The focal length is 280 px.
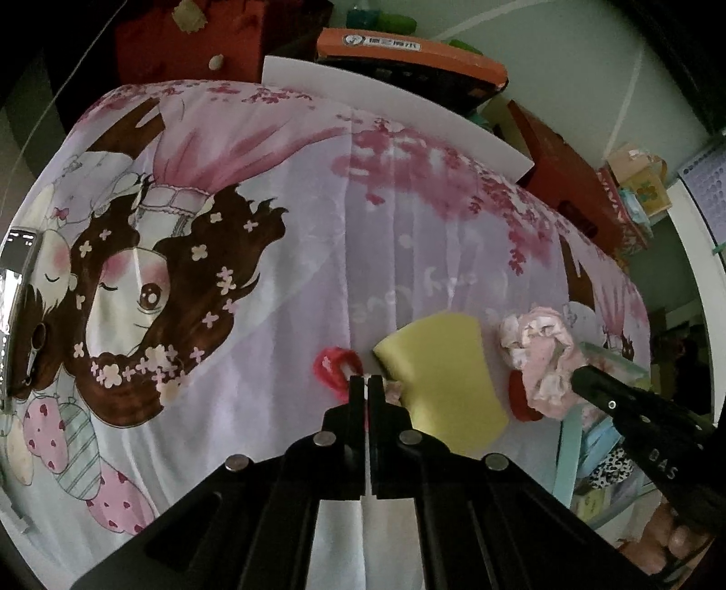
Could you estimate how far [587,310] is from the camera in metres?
0.30

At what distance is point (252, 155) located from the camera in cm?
20.5

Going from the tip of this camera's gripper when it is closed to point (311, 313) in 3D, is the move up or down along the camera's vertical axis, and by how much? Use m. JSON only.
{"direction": "up", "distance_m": 0.034}

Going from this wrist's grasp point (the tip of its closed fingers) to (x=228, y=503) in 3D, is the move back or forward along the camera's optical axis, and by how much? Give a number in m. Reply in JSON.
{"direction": "back", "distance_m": 0.081}

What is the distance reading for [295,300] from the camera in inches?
7.04

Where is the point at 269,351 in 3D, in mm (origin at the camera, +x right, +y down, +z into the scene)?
(-56, 24, 163)

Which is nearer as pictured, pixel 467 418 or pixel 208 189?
pixel 467 418

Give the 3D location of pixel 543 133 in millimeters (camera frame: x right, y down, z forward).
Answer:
(376, -369, 396)

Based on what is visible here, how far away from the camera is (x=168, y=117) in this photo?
0.19 metres

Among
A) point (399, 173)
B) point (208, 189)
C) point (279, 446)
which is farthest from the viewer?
point (399, 173)

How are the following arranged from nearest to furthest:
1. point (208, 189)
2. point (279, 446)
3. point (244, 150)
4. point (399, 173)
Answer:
point (279, 446) → point (208, 189) → point (244, 150) → point (399, 173)

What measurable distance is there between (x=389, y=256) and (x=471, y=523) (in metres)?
0.19

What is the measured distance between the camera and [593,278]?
33.0cm

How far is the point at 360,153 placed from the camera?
0.801 ft

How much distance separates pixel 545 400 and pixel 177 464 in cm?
24.9

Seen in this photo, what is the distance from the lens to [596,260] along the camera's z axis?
35.5cm

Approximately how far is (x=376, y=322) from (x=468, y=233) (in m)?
0.14

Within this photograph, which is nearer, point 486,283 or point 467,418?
point 467,418

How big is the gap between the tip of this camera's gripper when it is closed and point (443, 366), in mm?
60

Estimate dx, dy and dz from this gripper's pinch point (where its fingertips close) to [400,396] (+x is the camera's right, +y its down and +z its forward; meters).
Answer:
(0.023, 0.015, 0.026)

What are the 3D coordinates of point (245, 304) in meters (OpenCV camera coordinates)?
(-0.074, -0.005, 0.167)

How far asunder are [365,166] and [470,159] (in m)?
0.18

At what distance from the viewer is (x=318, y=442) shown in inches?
3.08

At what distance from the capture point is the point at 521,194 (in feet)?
1.06

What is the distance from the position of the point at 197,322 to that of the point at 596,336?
45.5cm

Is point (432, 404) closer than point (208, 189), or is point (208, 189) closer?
point (432, 404)

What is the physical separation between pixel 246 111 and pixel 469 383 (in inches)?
12.91
